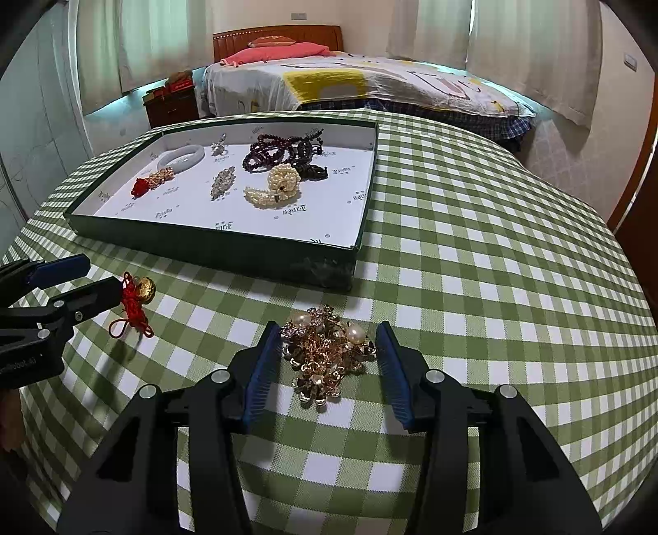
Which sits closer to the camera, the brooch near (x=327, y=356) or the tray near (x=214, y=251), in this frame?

It looks like the brooch is nearer.

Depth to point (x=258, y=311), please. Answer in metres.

About 0.137 metres.

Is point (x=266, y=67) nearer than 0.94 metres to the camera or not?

Yes

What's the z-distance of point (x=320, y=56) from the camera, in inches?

Depth: 62.5 inches.

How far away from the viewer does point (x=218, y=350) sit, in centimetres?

12.1 centimetres.

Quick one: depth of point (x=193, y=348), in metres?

Somewhere near 0.120 metres.

